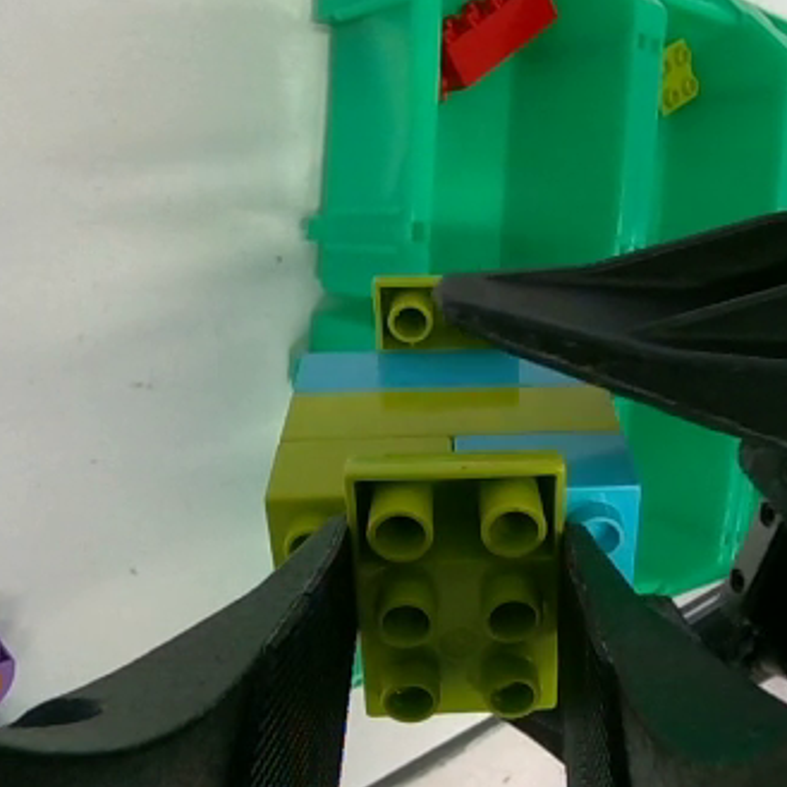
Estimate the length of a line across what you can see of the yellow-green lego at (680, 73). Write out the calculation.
Real size ~ 3.6 cm
Opposite edges: (680, 39), (680, 108)
Apparent size = 108 - 39 = 69 px
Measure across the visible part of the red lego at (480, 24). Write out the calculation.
Real size ~ 2.9 cm
Opposite edges: (464, 3), (506, 58)
Apparent size = sqrt((506 - 464)**2 + (58 - 3)**2) = 69 px
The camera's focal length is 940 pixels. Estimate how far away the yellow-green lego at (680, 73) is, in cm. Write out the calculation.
Distance from the camera = focal length * real size / apparent size = 940 * 3.6 / 69 = 49.0 cm
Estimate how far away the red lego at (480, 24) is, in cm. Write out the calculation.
Distance from the camera = focal length * real size / apparent size = 940 * 2.9 / 69 = 39.5 cm
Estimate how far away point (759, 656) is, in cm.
22.1
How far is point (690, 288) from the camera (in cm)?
17.8
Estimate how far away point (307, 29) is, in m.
0.384
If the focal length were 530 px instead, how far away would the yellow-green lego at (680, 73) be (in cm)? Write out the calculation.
Distance from the camera = focal length * real size / apparent size = 530 * 3.6 / 69 = 27.7 cm
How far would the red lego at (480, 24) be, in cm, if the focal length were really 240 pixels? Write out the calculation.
Distance from the camera = focal length * real size / apparent size = 240 * 2.9 / 69 = 10.1 cm
